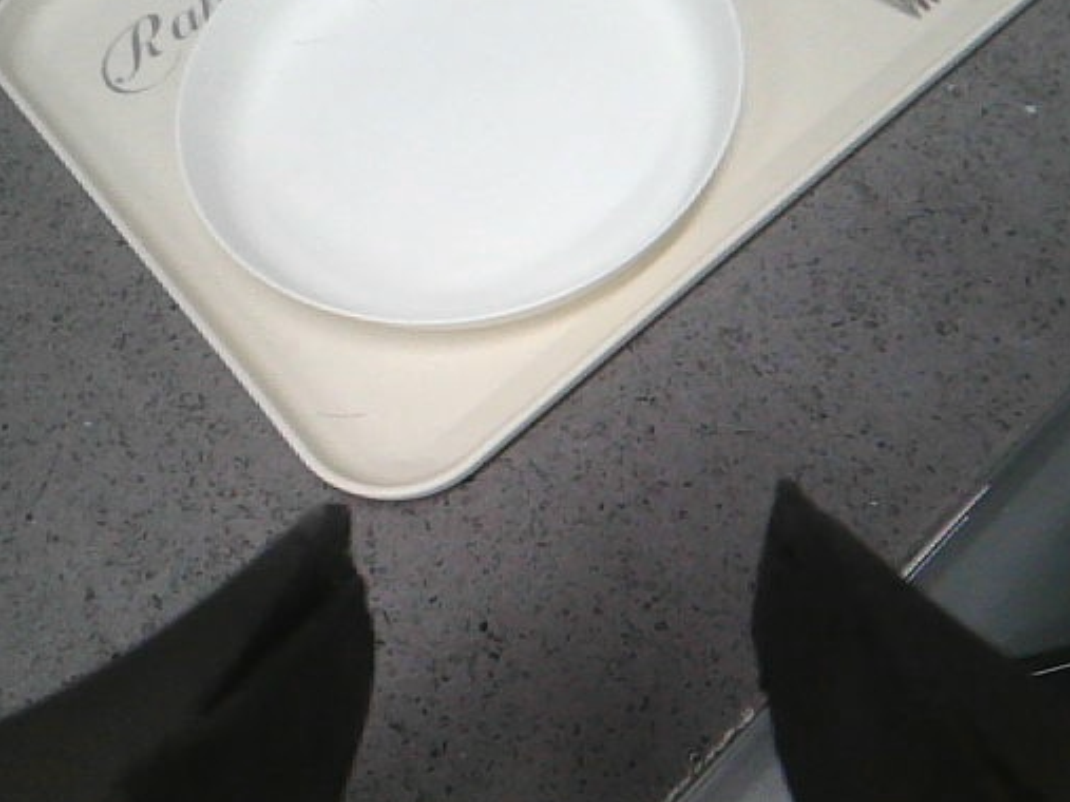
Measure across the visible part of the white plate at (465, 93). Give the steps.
Real size ≈ 18.2 cm
Opposite edges: (180, 104), (737, 104)
Size in the image = 737 − 180 = 557 px
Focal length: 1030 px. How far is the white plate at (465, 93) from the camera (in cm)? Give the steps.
Distance from the camera = focal length × real size ÷ size in the image = 1030 × 18.2 ÷ 557 = 33.7 cm
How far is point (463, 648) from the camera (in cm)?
27.2
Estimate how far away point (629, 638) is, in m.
0.268
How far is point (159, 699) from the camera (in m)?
0.075
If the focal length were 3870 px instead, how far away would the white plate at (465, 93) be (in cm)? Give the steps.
Distance from the camera = focal length × real size ÷ size in the image = 3870 × 18.2 ÷ 557 = 126.5 cm
